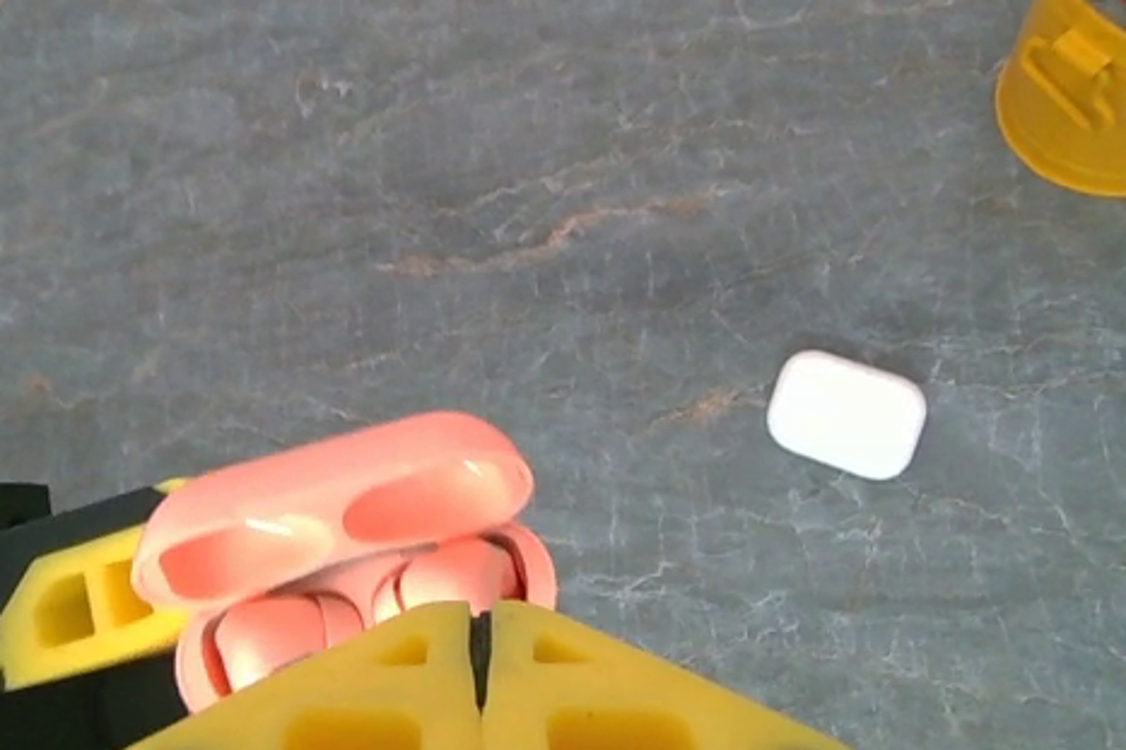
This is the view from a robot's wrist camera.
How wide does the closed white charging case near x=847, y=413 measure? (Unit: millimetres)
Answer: That'd be about 60 mm.
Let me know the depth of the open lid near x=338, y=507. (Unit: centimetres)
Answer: The depth is 14.1 cm.
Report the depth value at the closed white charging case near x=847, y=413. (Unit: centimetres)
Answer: It's 38.6 cm away.
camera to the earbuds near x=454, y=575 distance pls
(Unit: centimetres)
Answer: Roughly 14.8 cm.
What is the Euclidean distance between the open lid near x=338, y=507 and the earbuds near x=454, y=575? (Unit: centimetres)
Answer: They're about 2.2 cm apart.
